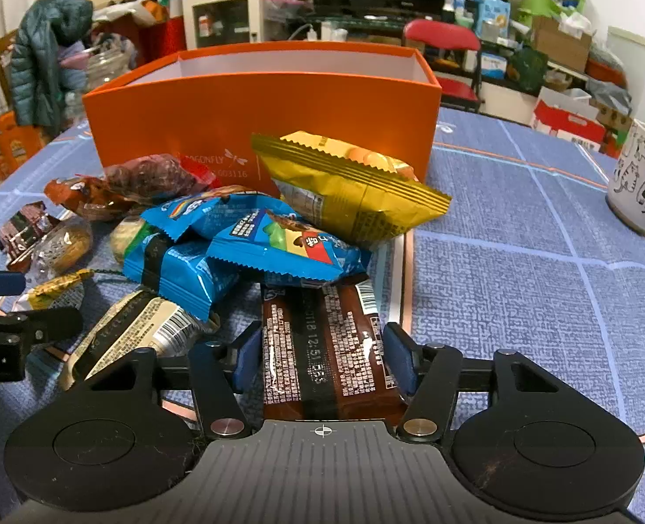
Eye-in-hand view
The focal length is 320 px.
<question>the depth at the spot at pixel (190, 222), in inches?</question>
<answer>6.2 inches</answer>
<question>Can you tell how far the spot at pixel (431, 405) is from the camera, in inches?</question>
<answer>2.5 inches</answer>
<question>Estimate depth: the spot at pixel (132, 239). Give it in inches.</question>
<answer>7.6 inches</answer>
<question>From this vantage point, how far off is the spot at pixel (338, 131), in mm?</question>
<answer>196 millimetres</answer>
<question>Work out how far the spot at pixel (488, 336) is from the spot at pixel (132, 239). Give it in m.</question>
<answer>0.230 metres</answer>
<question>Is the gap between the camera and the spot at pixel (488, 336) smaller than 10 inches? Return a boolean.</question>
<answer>true</answer>
